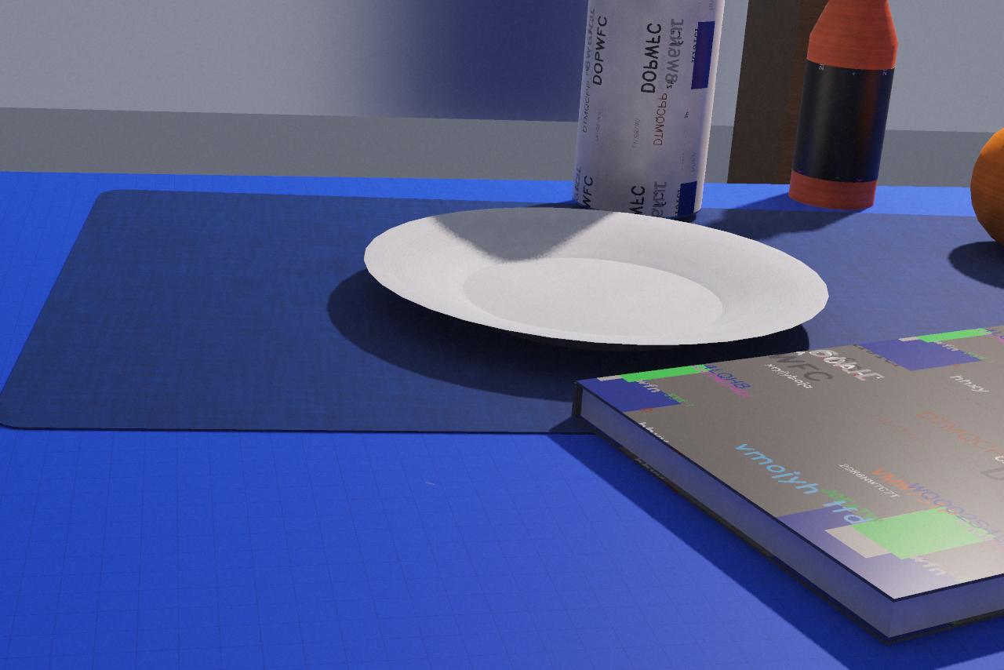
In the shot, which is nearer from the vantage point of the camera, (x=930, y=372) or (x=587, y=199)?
(x=930, y=372)

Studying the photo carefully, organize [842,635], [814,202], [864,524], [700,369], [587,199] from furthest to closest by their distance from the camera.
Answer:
1. [814,202]
2. [587,199]
3. [700,369]
4. [864,524]
5. [842,635]

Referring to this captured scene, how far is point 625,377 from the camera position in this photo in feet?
1.605

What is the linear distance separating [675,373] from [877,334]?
13.3cm

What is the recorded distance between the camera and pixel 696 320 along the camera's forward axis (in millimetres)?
580

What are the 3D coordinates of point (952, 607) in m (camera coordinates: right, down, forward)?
(0.113, 0.068, 0.372)

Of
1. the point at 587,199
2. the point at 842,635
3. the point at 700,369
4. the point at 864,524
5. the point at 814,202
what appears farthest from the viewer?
the point at 814,202

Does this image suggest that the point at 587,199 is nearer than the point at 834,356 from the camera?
No

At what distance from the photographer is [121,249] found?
634 millimetres

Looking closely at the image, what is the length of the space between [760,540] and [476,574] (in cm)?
8.1

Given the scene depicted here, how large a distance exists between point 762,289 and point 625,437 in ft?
0.534

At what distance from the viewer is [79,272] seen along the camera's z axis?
59.9 cm

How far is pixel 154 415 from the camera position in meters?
0.466

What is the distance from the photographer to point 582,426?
0.481 metres

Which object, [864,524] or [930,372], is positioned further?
[930,372]

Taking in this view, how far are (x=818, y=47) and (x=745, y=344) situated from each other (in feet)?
0.882

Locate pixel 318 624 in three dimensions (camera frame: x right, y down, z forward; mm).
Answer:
(-44, 70, 355)

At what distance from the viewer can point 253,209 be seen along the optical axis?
27.96 inches

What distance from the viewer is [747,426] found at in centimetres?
45.6

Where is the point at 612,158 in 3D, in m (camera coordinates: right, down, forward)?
(0.054, -0.086, 0.721)

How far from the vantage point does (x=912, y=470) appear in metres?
0.432

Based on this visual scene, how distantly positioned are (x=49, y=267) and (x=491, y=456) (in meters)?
0.245

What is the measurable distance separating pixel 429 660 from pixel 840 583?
11.0 cm
